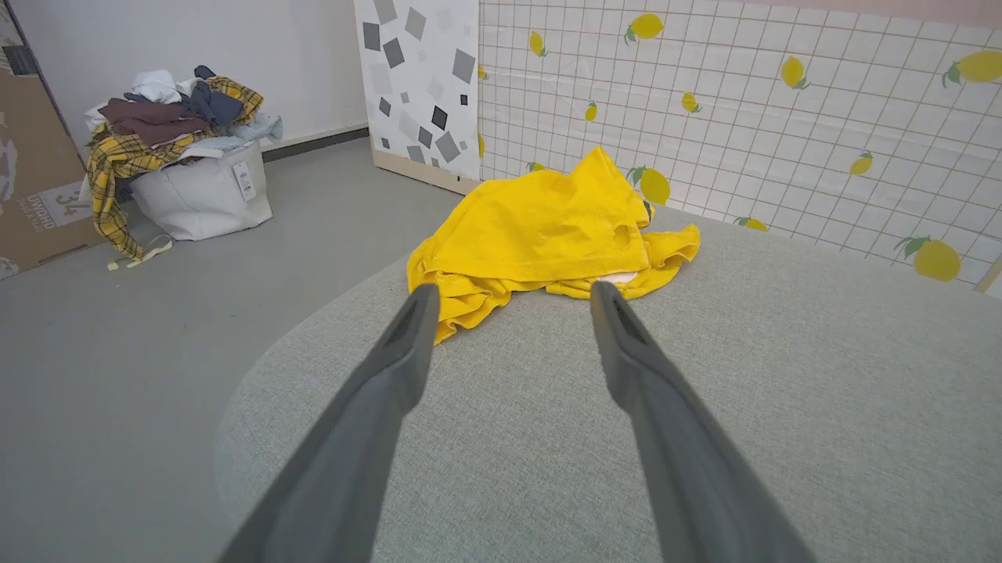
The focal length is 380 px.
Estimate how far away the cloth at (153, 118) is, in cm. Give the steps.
Physical size ≈ 10.2 cm
Edge pixels: (152, 146), (155, 103)
Size in the image = √((155 - 152)² + (146 - 103)²) = 43 px
Distance = focal length · physical size / size in the image = 380 · 10.2 / 43 = 90.1 cm
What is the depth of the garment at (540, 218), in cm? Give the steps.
Physical size ≈ 11.2 cm
Edge pixels: (527, 175), (564, 294)
Size in the image = √((564 - 527)² + (294 - 175)²) = 125 px
Distance = focal length · physical size / size in the image = 380 · 11.2 / 125 = 34.0 cm
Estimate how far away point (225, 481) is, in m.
0.244
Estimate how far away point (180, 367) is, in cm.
73.4
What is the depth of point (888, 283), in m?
0.363
